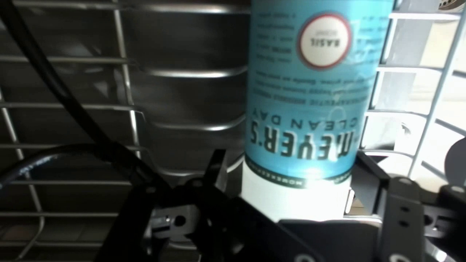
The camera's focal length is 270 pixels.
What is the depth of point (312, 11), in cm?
10.4
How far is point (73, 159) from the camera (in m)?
0.199
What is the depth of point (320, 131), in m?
0.123
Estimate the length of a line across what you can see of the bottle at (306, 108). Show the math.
True size ≈ 5.8 cm
Opposite edges: (246, 105), (365, 112)
Apparent size = √((365 - 246)² + (112 - 105)²) = 119 px
